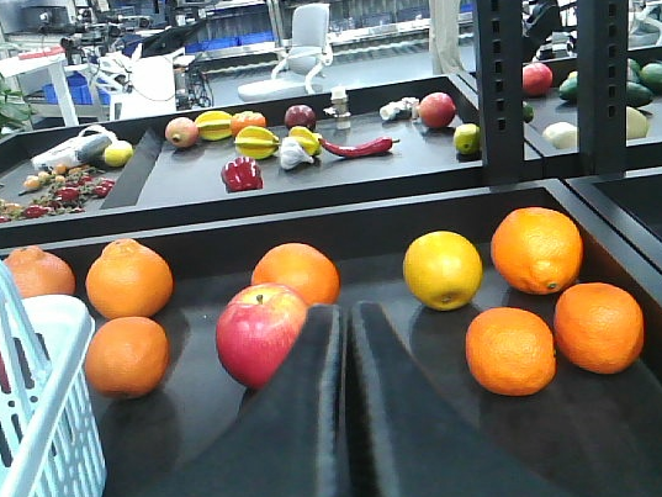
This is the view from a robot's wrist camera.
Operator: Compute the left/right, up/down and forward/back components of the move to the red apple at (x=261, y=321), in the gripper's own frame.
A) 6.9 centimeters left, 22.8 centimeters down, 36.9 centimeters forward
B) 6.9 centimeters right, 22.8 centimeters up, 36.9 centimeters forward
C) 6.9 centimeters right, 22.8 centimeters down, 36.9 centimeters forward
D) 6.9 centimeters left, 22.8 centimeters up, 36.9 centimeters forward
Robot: A
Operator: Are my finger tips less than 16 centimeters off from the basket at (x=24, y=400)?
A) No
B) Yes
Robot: A
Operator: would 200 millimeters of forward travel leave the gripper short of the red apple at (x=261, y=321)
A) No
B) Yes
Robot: B
